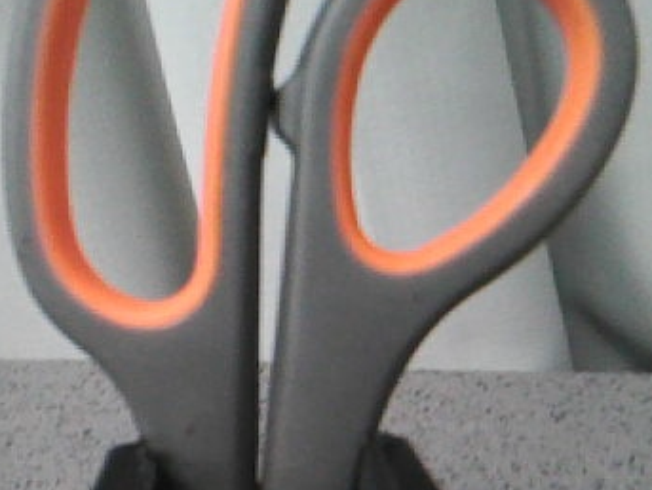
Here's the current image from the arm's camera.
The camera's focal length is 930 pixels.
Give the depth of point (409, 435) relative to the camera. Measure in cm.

Point (409, 435) sits about 32.2 cm away.

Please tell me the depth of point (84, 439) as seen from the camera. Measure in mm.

I'd estimate 341 mm.

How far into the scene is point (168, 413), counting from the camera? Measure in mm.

109 mm.

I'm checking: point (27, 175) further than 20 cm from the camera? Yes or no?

No

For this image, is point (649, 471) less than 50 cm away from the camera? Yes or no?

Yes

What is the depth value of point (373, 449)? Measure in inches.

Looks like 4.2 in.

